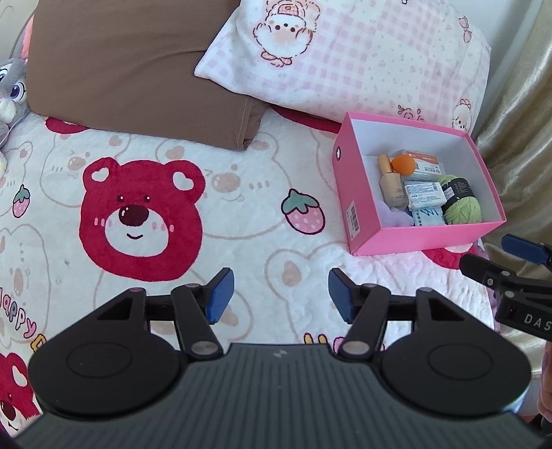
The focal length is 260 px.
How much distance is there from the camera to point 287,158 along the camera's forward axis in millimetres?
448

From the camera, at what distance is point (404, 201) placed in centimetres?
40.3

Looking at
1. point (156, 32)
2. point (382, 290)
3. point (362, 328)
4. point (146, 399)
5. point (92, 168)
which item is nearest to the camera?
point (146, 399)

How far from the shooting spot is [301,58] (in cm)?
36.4

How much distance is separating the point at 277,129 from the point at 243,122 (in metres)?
0.08

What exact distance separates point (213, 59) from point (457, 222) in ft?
1.66

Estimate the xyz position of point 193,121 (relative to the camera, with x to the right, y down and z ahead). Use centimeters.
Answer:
(-14.7, -15.8, 41.2)

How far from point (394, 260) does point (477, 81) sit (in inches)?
20.23

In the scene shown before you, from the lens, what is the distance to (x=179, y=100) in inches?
15.46

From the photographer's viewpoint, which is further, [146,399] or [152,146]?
[152,146]

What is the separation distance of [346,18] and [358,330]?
475mm

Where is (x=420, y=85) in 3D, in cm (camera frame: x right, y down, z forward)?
(30.1, -26.7, 43.8)

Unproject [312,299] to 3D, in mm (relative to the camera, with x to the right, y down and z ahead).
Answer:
(47, 121, 342)

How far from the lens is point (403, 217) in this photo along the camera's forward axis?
1.273ft

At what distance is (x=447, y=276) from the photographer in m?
0.38

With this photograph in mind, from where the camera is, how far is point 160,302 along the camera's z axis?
0.09 metres

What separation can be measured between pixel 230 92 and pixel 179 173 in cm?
16.4

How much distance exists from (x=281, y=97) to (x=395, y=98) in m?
0.24

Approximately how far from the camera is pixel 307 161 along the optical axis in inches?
17.75

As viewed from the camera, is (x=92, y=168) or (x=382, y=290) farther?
(x=92, y=168)

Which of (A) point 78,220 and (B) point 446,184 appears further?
(B) point 446,184

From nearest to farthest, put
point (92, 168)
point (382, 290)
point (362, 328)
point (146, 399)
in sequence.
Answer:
point (146, 399)
point (362, 328)
point (382, 290)
point (92, 168)

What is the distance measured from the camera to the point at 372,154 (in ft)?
1.56
